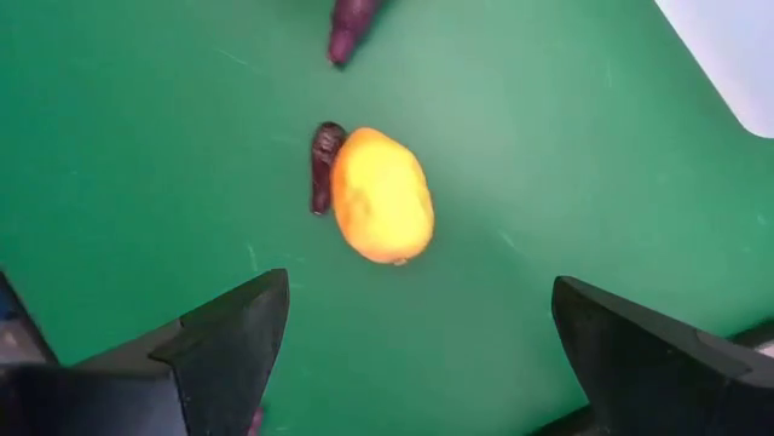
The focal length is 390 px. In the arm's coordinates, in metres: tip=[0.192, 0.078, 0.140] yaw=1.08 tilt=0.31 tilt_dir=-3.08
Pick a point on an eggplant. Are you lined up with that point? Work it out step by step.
Eggplant: at (331, 133)
Going straight down, the gripper lands at: (442, 226)
Offset right in the image ≈ -0.068 m
Offset up in the image ≈ 0.058 m
Image right, in the arm's axes = (cos(yaw), sin(yaw)) = (cos(1.08), sin(1.08)) = (0.471, 0.882)
Image up, in the arm's axes = (-sin(yaw), cos(yaw)) = (-0.882, 0.471)
Move = offset right · image right + offset up · image up = -0.068 · (0.471, 0.882) + 0.058 · (-0.882, 0.471) = (-0.083, -0.033) m
Goal = tip + move = (0.192, 0.078) + (-0.083, -0.033) = (0.109, 0.045) m
Length of the move = √((-0.083)² + (-0.033)²) = 0.089 m
Lined up (within 0.02 m)? 0.089 ≥ 0.02, so no
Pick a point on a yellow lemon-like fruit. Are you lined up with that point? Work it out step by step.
Yellow lemon-like fruit: at (382, 205)
Going straight down, the gripper lands at: (442, 226)
Offset right in the image ≈ -0.030 m
Offset up in the image ≈ 0.017 m
Image right, in the arm's axes = (cos(yaw), sin(yaw)) = (cos(1.08), sin(1.08)) = (0.471, 0.882)
Image up, in the arm's axes = (-sin(yaw), cos(yaw)) = (-0.882, 0.471)
Move = offset right · image right + offset up · image up = -0.030 · (0.471, 0.882) + 0.017 · (-0.882, 0.471) = (-0.029, -0.018) m
Goal = tip + move = (0.192, 0.078) + (-0.029, -0.018) = (0.163, 0.060) m
Length of the move = √((-0.029)² + (-0.018)²) = 0.034 m
Lined up (within 0.02 m)? 0.034 ≥ 0.02, so no
